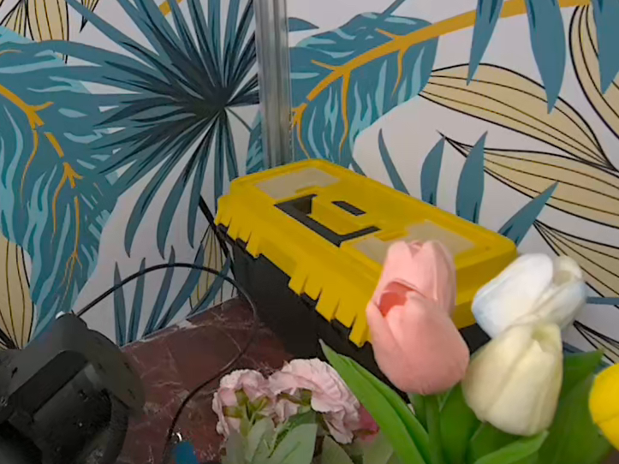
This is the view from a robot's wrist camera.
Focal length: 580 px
<question>For this photo, is the point at (x=168, y=288) or the point at (x=361, y=393) closer to the camera? Answer in a sentence.</question>
<answer>Depth-wise, of the point at (x=168, y=288) and the point at (x=361, y=393), the nearer is the point at (x=361, y=393).</answer>
<question>For this photo, is the point at (x=14, y=295) or the point at (x=563, y=260) closer to the camera? Answer in a sentence.</question>
<answer>Depth-wise, of the point at (x=14, y=295) and the point at (x=563, y=260), the nearer is the point at (x=563, y=260).</answer>
<question>For this photo, is the point at (x=377, y=221) or the point at (x=327, y=101) closer to the camera? Answer in a sentence.</question>
<answer>Depth-wise, of the point at (x=377, y=221) and the point at (x=327, y=101), the nearer is the point at (x=377, y=221).</answer>
<question>What depth would a depth sensor at the camera report for the point at (x=345, y=78) (millimeters)? Answer in a sentence.</question>
<answer>By my estimate, the point at (x=345, y=78) is 827 mm from the camera.</answer>
<question>How far is the point at (x=377, y=221) from the point at (x=345, y=78) (millimeters)? Answer in a sentence.</question>
<answer>The distance separating the point at (x=377, y=221) and the point at (x=345, y=78) is roughly 229 mm.</answer>
<question>How far is the point at (x=361, y=393) to the point at (x=327, y=101) (millimeters)? Answer in a sentence.</question>
<answer>The distance separating the point at (x=361, y=393) and the point at (x=327, y=101) is roughly 589 mm.</answer>
<question>If you measured straight from the point at (x=563, y=260) to the point at (x=168, y=288) with a ruler, what would you get (millimeters)? Answer in a sentence.</question>
<answer>The point at (x=168, y=288) lies at a distance from the point at (x=563, y=260) of about 675 mm.</answer>
